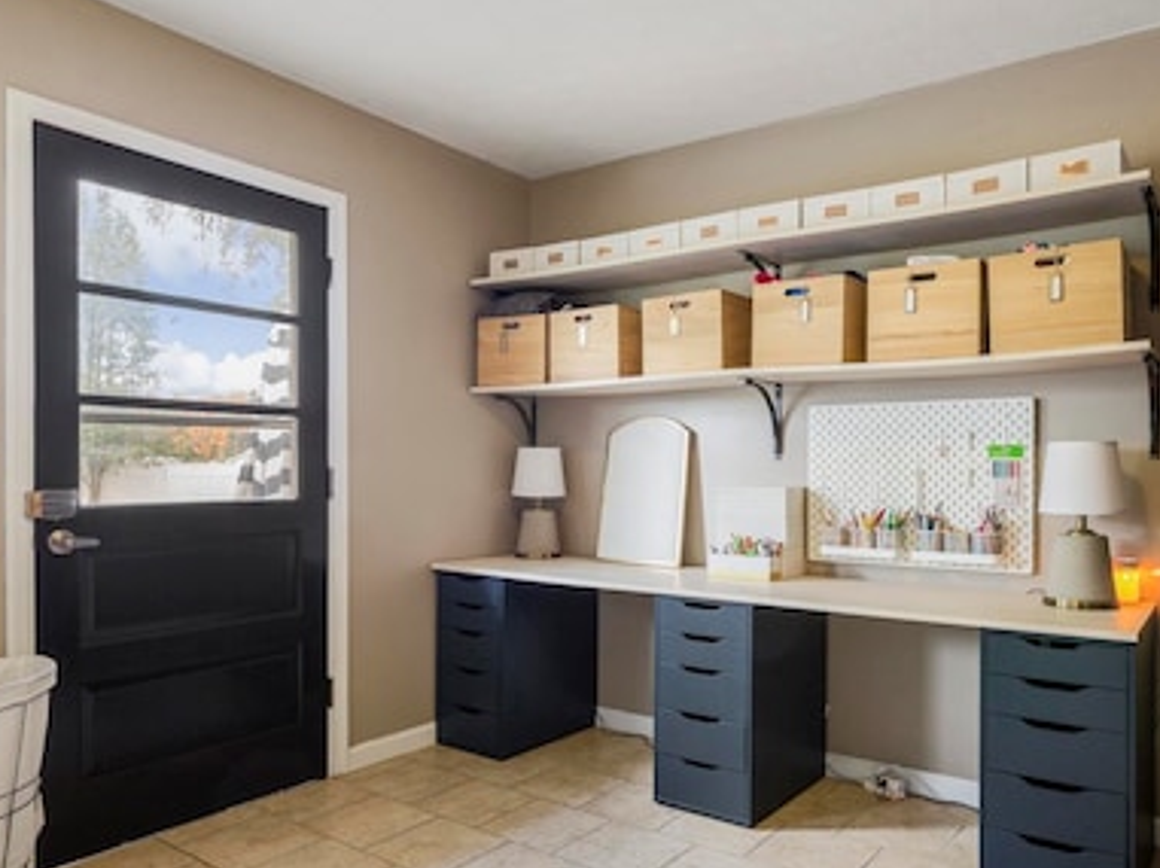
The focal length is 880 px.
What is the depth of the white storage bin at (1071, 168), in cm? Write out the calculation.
Endpoints: (1029, 177), (1124, 156)
Physical size ≈ 28.2 cm
Size in the image = sqrt((1124 - 1029)^2 + (177 - 156)^2) = 97 px
Distance = focal length * physical size / size in the image = 880 * 28.2 / 97 = 255.8 cm
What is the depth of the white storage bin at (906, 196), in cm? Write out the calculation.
Endpoints: (870, 204), (945, 191)
Physical size ≈ 24.3 cm
Size in the image = sqrt((945 - 870)^2 + (204 - 191)^2) = 76 px
Distance = focal length * physical size / size in the image = 880 * 24.3 / 76 = 281.4 cm
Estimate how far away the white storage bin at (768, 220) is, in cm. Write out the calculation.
Endpoints: (738, 224), (800, 214)
Physical size ≈ 22.4 cm
Size in the image = sqrt((800 - 738)^2 + (224 - 214)^2) = 63 px
Distance = focal length * physical size / size in the image = 880 * 22.4 / 63 = 312.9 cm
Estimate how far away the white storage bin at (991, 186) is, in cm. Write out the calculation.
Endpoints: (945, 192), (1027, 175)
Physical size ≈ 25.6 cm
Size in the image = sqrt((1027 - 945)^2 + (192 - 175)^2) = 84 px
Distance = focal length * physical size / size in the image = 880 * 25.6 / 84 = 268.2 cm
